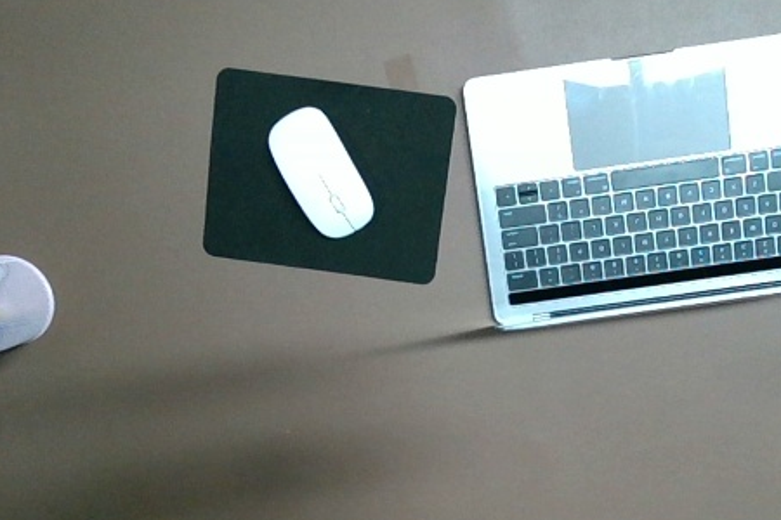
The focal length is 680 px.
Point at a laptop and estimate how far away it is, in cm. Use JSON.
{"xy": [656, 182], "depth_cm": 57.0}
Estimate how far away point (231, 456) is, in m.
0.62
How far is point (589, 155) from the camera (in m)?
0.57
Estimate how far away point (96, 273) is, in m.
0.60
